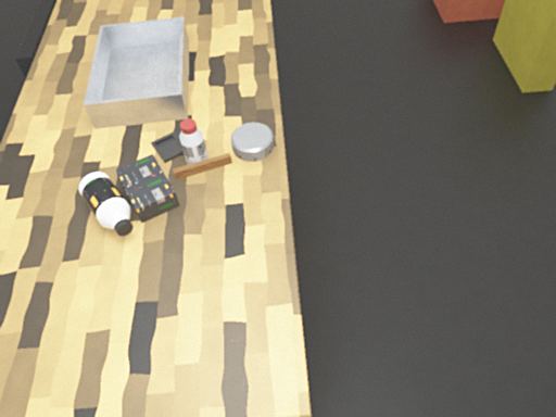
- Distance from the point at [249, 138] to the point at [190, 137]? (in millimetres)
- About 119 millimeters.
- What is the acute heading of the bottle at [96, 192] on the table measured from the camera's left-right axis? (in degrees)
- About 53 degrees.
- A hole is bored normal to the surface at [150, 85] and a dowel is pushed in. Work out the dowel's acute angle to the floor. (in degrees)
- About 90 degrees.
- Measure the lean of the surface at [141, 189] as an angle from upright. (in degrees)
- About 90 degrees.
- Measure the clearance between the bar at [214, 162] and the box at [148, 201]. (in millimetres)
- About 19 millimeters.
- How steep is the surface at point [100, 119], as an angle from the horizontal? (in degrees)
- About 90 degrees.
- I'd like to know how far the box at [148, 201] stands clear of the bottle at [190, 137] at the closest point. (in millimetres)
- About 55 millimeters.
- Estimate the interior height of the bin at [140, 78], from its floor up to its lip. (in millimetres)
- About 60 millimeters.
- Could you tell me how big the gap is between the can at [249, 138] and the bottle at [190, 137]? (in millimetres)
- About 51 millimeters.
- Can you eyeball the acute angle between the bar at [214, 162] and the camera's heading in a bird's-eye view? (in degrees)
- About 74 degrees.
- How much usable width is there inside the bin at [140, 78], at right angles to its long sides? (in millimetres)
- About 188 millimeters.
